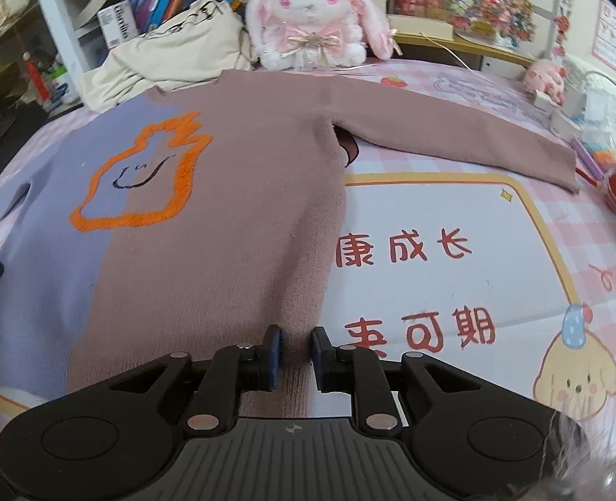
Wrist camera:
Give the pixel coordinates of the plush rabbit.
(310, 27)

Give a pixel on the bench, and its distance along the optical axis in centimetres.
No bench in this image

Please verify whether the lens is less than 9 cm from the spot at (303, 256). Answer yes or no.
No

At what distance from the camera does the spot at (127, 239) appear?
21.5 cm

